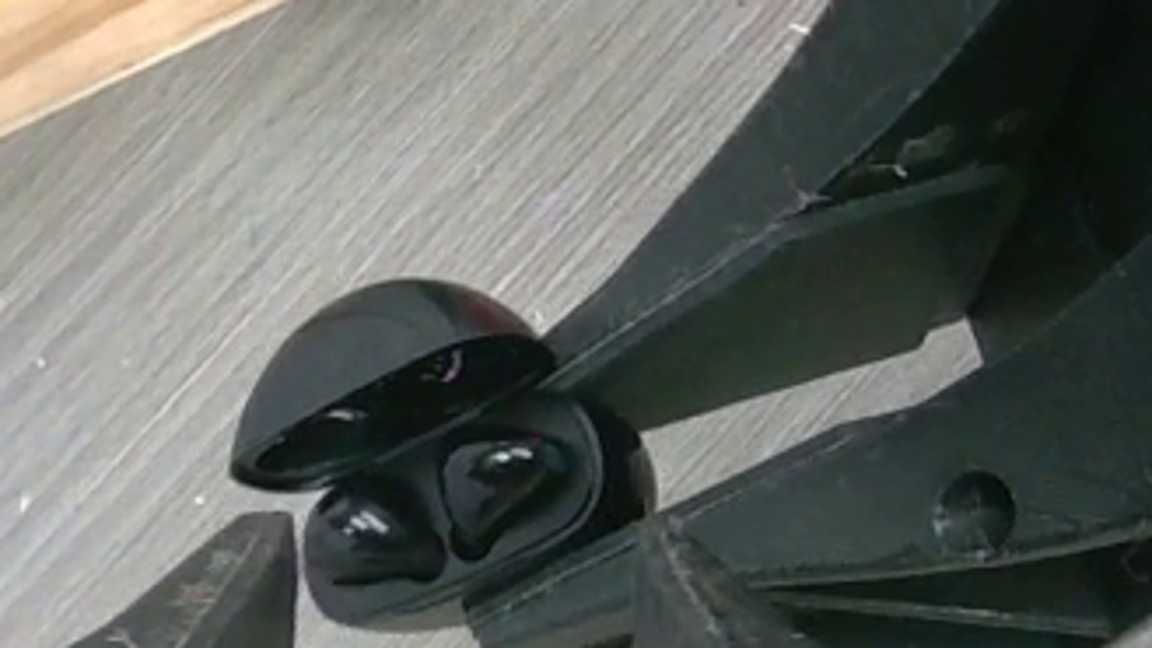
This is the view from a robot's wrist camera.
In reality, the tiny black earbud at [495, 478] is 0.6 inches wide.
The scene depth at the tiny black earbud at [495, 478] is 6.6 inches.
